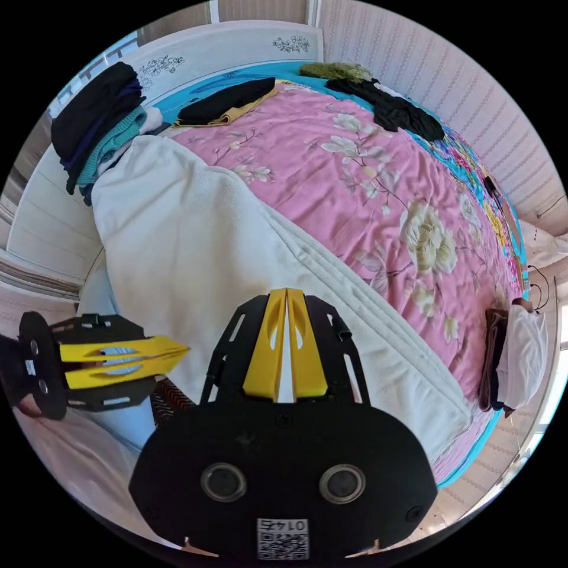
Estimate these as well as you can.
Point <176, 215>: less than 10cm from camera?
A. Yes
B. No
B
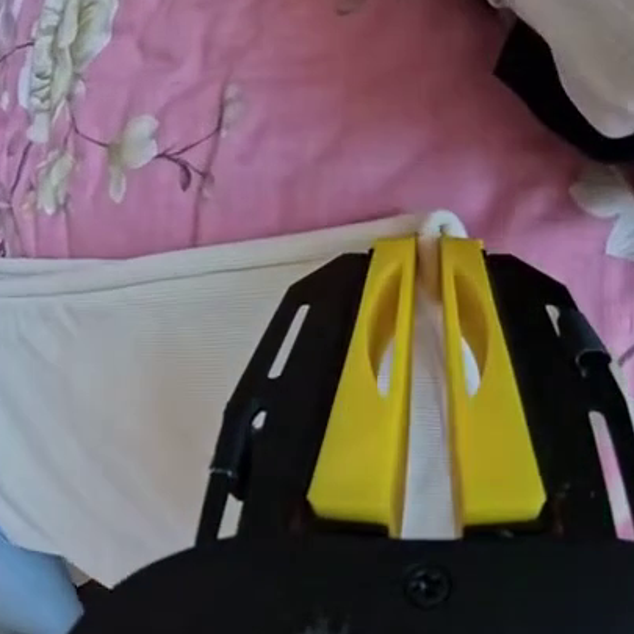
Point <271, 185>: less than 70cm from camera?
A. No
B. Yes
B
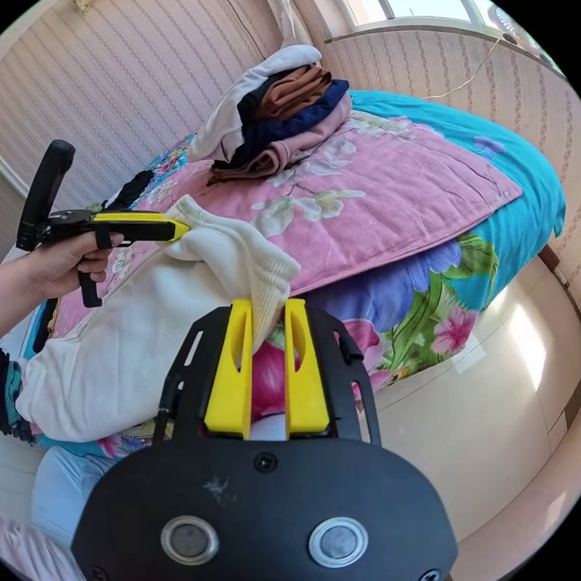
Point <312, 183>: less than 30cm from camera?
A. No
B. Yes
A
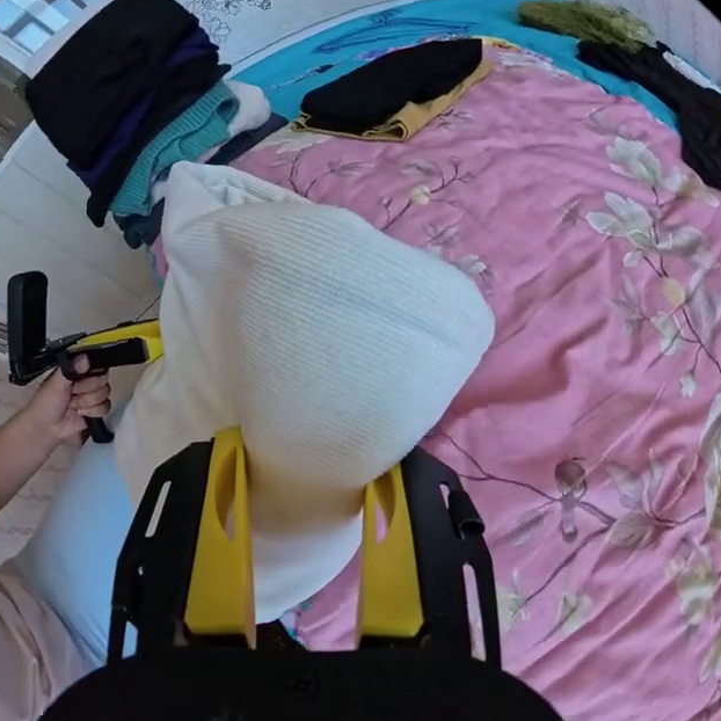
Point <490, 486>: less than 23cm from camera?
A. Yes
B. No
B
